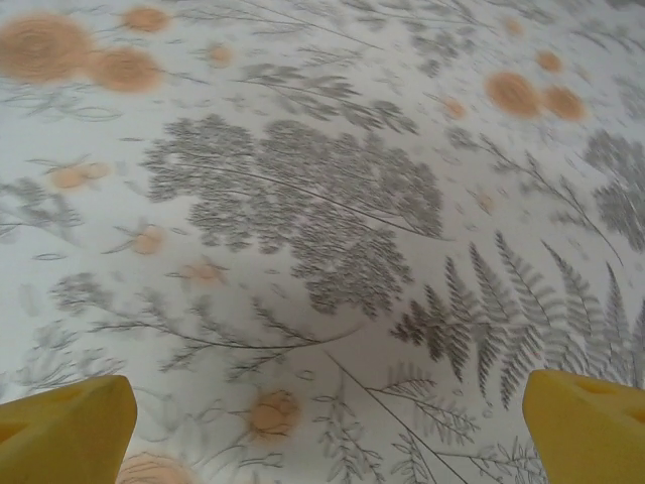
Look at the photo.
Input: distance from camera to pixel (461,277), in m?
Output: That's 0.205 m.
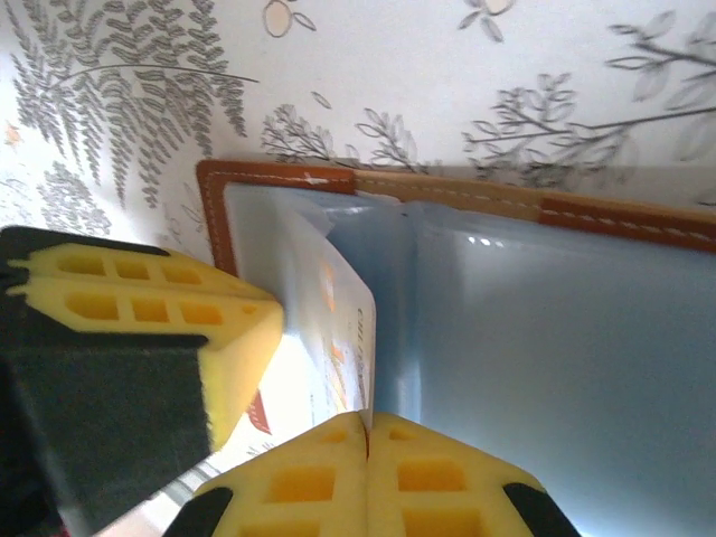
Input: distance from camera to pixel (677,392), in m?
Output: That's 0.077 m.
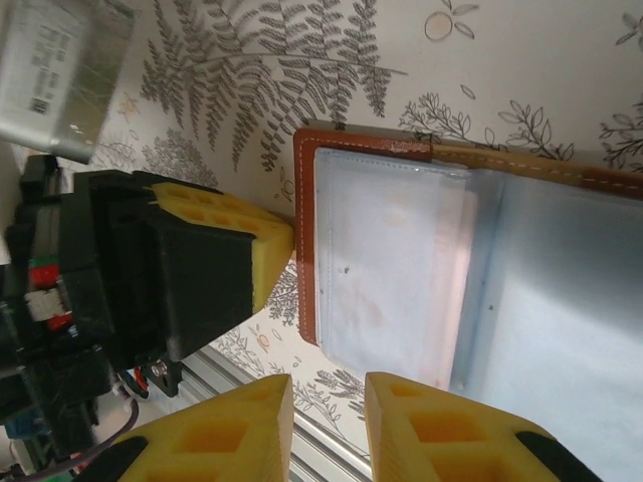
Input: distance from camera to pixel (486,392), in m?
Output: That's 0.138 m.
